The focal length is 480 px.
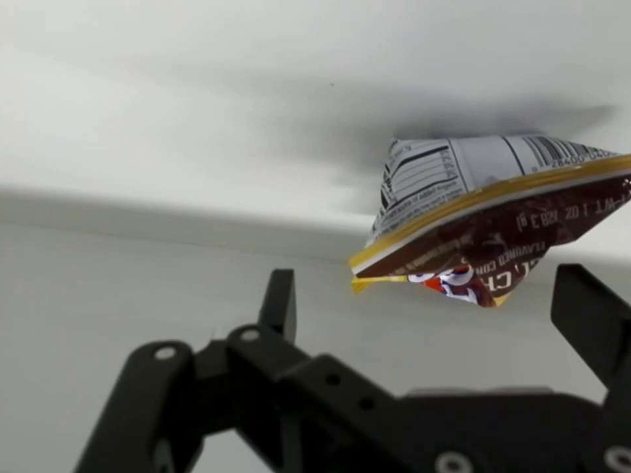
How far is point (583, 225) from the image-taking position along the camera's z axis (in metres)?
0.163

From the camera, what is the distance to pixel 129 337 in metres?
0.373

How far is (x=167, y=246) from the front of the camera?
39.6 centimetres

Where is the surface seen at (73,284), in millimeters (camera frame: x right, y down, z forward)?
(-189, 37, 384)

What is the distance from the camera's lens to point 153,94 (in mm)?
210

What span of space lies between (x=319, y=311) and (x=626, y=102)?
0.851 feet

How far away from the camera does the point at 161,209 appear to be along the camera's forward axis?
0.336 m

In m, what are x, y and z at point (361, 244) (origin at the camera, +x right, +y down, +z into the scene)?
(0.034, 0.006, 0.353)

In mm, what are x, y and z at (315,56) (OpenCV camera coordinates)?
(0, -66, 175)

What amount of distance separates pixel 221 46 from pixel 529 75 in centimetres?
11.3

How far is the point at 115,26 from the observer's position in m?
0.174

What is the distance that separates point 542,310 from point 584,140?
0.224 metres

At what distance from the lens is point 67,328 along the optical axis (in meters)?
0.373

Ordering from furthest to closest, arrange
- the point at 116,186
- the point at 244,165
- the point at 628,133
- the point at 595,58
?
the point at 116,186 → the point at 244,165 → the point at 628,133 → the point at 595,58

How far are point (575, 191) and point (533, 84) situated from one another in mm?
46

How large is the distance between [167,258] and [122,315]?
54mm

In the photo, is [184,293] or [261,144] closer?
[261,144]

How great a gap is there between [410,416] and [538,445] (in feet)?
0.072

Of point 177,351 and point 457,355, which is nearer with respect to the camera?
point 177,351

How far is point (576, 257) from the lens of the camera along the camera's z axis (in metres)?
0.329

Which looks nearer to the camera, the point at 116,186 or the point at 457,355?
the point at 116,186

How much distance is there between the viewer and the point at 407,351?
1.235 feet

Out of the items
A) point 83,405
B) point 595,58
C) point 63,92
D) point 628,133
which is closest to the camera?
point 595,58
